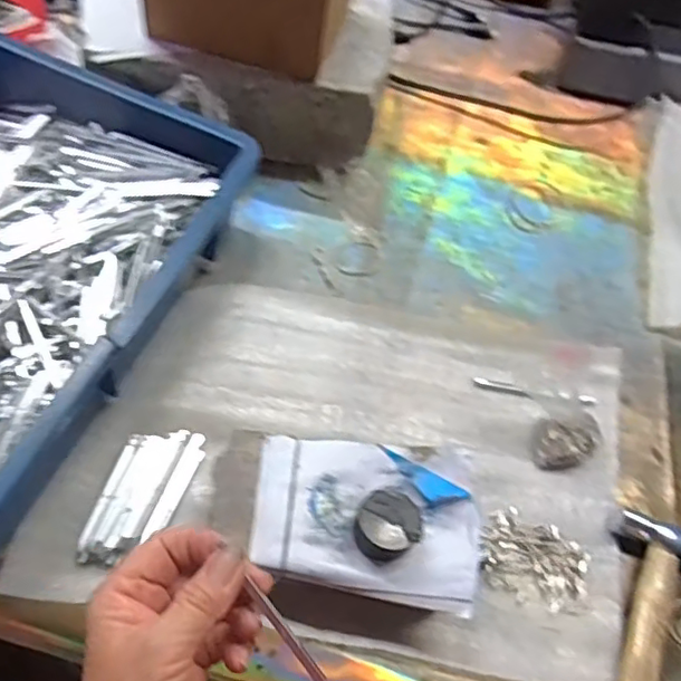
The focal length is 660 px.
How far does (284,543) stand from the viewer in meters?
0.378

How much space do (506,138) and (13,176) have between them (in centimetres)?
43.5

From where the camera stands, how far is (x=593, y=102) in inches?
28.24

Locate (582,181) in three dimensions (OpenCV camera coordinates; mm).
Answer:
(213, -135, 664)

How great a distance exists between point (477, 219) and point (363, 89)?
14.5 cm

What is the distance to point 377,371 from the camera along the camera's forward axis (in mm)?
501

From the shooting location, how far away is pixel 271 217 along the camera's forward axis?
586 mm

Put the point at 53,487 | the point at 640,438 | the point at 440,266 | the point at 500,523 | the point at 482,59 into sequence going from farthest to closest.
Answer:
the point at 482,59 > the point at 440,266 > the point at 640,438 > the point at 500,523 > the point at 53,487

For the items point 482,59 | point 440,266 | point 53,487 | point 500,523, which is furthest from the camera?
point 482,59

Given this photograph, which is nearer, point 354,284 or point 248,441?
point 248,441

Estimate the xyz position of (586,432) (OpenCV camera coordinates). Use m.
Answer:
(0.173, 0.070, 0.489)

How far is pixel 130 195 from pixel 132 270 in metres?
0.063

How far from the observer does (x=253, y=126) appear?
0.590 meters

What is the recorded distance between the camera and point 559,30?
0.754 m

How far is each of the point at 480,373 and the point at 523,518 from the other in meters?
0.118

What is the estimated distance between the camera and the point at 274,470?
403 mm

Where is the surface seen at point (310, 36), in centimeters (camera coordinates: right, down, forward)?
(-2.6, -21.7, 53.3)

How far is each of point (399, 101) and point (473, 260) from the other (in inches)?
8.06

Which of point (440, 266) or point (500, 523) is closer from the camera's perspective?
point (500, 523)

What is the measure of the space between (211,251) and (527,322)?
260 millimetres

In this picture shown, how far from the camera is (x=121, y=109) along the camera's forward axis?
54.3 centimetres

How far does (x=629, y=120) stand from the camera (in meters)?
0.710

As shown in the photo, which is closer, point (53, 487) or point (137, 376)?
point (53, 487)
